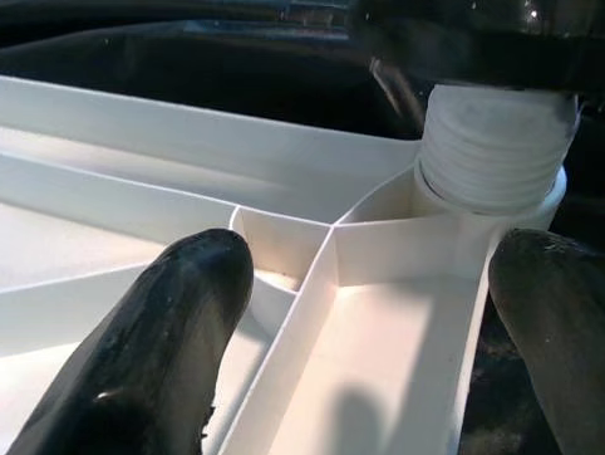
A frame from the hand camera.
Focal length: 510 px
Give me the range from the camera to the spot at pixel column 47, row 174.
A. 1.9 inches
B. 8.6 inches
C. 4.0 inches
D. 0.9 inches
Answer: B
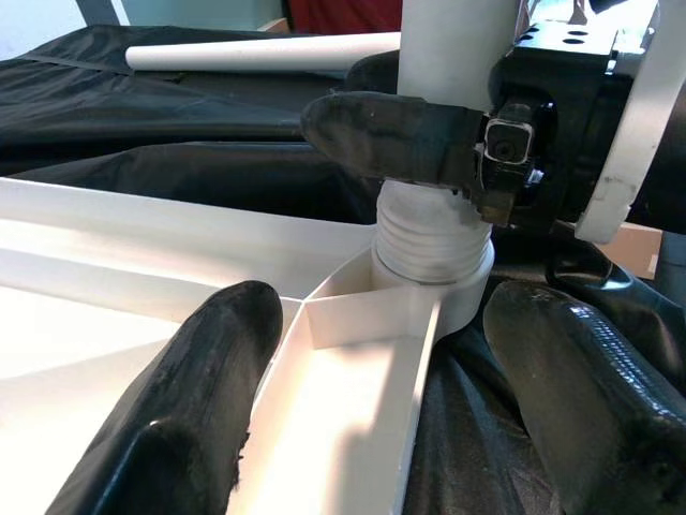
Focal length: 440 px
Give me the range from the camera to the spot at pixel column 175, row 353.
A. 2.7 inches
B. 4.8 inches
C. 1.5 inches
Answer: A
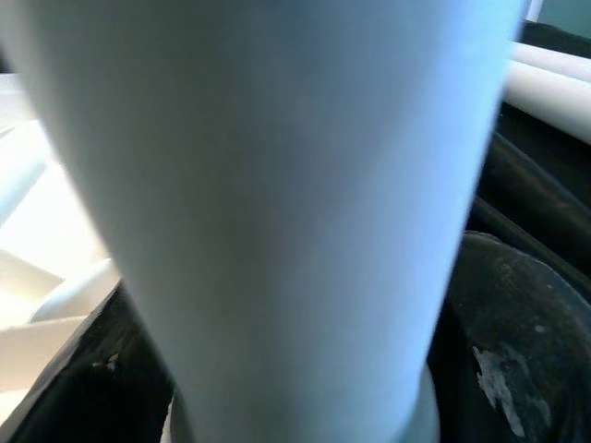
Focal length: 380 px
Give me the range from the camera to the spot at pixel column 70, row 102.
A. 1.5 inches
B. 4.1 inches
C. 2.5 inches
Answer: C
